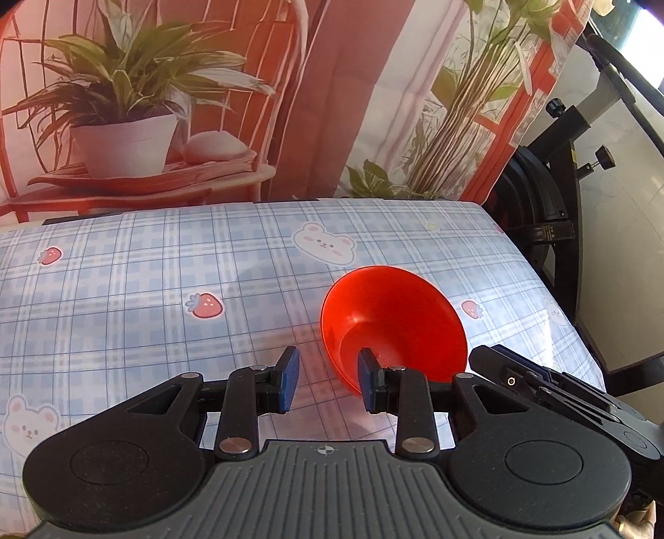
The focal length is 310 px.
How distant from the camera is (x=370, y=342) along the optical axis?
0.258 m

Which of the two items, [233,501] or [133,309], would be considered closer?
[233,501]

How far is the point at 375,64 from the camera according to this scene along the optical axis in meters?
0.337

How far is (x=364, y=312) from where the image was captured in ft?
0.854

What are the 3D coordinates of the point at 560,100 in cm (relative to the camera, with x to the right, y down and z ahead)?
(56.1, -43.1, 48.7)

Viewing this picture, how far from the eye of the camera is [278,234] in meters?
0.315

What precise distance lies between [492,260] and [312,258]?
25.9 cm

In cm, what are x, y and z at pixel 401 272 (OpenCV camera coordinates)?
(6.3, -0.7, 25.2)

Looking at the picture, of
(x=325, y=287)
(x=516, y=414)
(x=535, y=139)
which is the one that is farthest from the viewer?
(x=535, y=139)

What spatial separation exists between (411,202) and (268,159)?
0.217m

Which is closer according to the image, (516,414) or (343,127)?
(516,414)

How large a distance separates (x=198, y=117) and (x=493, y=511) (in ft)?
1.368

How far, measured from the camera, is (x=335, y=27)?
0.275 meters

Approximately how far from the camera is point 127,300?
223 mm

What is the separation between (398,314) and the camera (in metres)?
0.263

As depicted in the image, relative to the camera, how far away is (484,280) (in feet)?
1.168

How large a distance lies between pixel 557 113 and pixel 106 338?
902 mm

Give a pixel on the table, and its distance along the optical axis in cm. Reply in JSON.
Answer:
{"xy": [125, 290], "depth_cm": 22.8}

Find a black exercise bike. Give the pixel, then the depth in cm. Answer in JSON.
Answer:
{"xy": [566, 200], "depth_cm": 54.5}
